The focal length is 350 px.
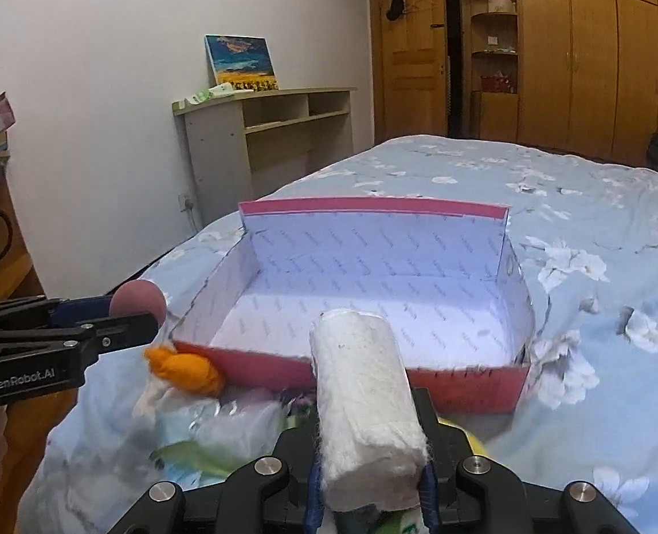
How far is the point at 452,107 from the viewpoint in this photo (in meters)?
3.009

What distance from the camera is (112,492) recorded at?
192 mm

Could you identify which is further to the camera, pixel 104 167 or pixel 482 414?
pixel 104 167

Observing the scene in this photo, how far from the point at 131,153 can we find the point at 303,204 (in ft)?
4.412

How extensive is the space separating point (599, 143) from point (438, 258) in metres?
2.828

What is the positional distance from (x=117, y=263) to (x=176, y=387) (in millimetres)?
1373

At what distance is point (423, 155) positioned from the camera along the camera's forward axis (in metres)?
0.987

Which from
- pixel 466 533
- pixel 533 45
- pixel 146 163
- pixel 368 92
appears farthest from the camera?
pixel 368 92

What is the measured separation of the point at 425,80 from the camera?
2.870m

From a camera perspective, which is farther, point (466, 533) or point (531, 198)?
point (531, 198)

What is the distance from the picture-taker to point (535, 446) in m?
0.181

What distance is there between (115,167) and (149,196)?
0.770ft

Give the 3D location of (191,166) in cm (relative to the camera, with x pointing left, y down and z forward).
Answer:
(69.2, -51.1, 162.4)

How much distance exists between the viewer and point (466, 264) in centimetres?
34.1

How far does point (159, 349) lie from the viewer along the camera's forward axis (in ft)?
0.866

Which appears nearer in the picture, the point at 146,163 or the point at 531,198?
the point at 531,198

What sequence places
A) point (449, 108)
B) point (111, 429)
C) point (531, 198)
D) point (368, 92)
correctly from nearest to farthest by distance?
1. point (111, 429)
2. point (531, 198)
3. point (449, 108)
4. point (368, 92)

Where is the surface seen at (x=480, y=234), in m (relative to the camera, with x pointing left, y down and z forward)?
(-0.143, -0.034, 0.314)

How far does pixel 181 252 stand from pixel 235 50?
1.662 metres

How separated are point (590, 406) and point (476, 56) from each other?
3.423 meters

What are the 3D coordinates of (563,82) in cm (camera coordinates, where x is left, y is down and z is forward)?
(-173.3, -152.5, 202.7)

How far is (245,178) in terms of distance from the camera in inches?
58.93

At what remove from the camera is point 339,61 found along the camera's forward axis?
266.5cm
